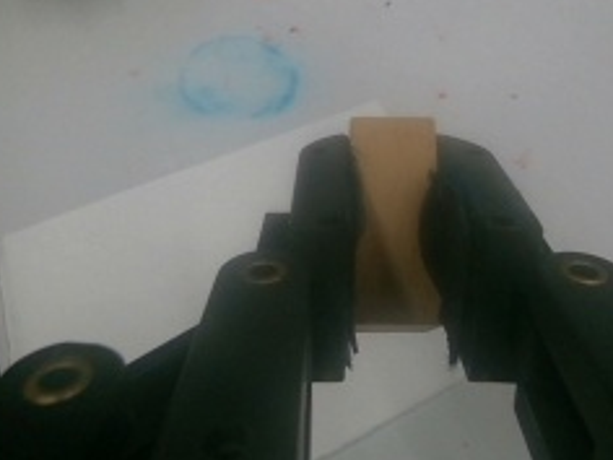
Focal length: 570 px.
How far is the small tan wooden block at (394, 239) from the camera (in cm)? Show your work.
Physical size ≈ 3.8 cm
Opposite edges: (393, 117), (396, 328)
Apparent size = √((396 − 393)² + (328 − 117)²) = 211 px
Depth = focal length × physical size / apparent size = 570 × 3.8 / 211 = 10.3 cm
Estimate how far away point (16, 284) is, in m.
0.181
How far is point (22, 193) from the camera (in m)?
0.198
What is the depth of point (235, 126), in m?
0.221
